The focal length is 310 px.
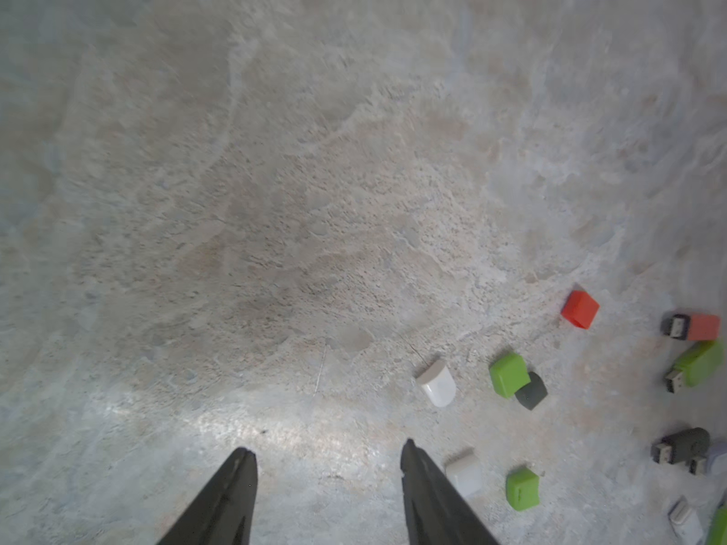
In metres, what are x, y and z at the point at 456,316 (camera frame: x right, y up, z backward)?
(0.046, -0.022, -0.161)

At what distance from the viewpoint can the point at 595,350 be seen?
0.678 feet

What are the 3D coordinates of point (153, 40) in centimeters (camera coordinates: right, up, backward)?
(-7.1, 7.3, -9.8)

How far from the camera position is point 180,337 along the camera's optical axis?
0.359ft

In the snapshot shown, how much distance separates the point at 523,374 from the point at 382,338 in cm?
8.6

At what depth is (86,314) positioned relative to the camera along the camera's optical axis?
9.7 centimetres

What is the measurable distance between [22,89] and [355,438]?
0.571ft

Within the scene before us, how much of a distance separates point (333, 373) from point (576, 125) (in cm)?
17.5

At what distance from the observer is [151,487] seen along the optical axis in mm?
110

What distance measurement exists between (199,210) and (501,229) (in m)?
0.143

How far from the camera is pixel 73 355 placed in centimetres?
9.6

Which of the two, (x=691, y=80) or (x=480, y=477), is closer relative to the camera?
(x=480, y=477)

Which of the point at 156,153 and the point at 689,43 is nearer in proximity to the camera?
the point at 156,153

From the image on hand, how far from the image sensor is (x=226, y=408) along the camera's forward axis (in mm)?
119

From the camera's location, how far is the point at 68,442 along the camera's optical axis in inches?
3.84

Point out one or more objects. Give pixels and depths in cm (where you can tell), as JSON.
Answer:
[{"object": "green cap", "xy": [522, 489], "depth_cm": 18.5}, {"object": "red cap", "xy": [581, 309], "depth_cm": 18.7}, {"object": "uncapped red drive", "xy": [693, 327]}, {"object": "white cap", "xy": [465, 477], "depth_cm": 17.3}, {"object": "black cap", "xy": [530, 389], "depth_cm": 18.0}]

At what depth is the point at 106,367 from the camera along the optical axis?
100 millimetres

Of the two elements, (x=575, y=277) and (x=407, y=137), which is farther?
(x=575, y=277)
